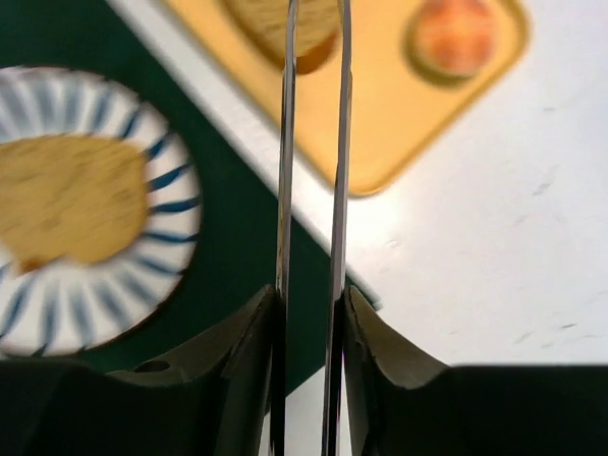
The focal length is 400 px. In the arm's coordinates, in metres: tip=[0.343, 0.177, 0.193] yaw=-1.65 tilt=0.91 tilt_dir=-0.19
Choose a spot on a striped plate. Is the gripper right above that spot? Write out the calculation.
Striped plate: at (66, 307)
Going straight down, the gripper lands at: (291, 274)
Error right in the image ≈ -0.165 m
Error up in the image ≈ -0.025 m
Image right, in the arm's axes = (cos(yaw), sin(yaw)) = (cos(-1.65), sin(-1.65)) = (-0.079, -0.997)
Image up, in the arm's axes = (-sin(yaw), cos(yaw)) = (0.997, -0.079)
Move = error right * image right + error up * image up = -0.165 * (-0.079, -0.997) + (-0.025) * (0.997, -0.079) = (-0.012, 0.166) m
Goal = tip + move = (0.343, 0.177) + (-0.012, 0.166) = (0.331, 0.343) m
Distance to move = sqrt((-0.012)^2 + 0.166^2) = 0.166 m
Lined up (within 0.02 m)? 0.166 >= 0.02, so no
